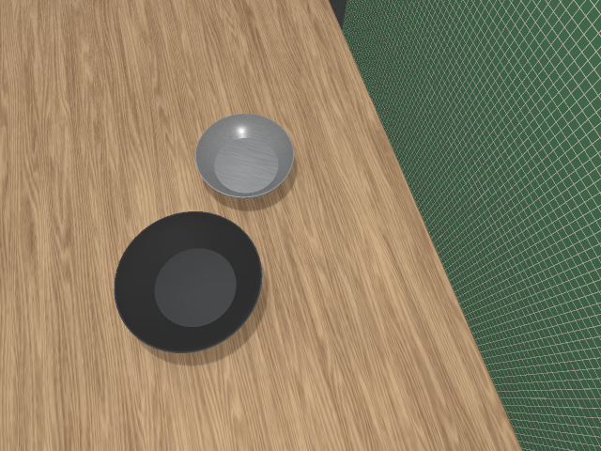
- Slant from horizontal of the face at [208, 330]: 46°
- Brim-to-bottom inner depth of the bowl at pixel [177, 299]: 3.6 cm
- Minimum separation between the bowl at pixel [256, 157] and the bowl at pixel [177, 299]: 2.9 cm
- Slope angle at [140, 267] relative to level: 49°
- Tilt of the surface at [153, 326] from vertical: 41°
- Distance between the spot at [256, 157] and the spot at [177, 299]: 19.6 cm
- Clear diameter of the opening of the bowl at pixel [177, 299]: 14.6 cm
